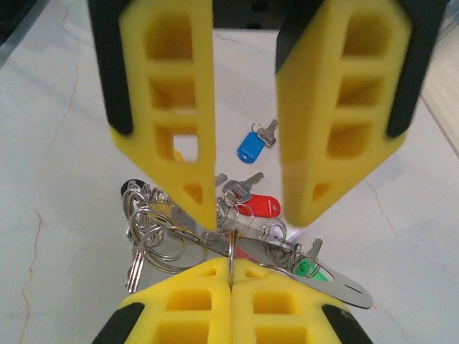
With fingers that open to 0.01 m, is the blue-tagged key at pixel [252, 146] too wide for the gripper to close around it? Reply YES or NO.

YES

Considering only the image's vertical axis, to reach the red tag at pixel [265, 206], which way does the blue-tagged key at pixel [252, 146] need to move?

down

From the red tag at pixel [265, 206] to the bare key at pixel [238, 190]: what is the 3D move in camera-relative left/right, up/down and forward/back? I need it in metres.

left by 0.025, up by 0.015, back by 0.001

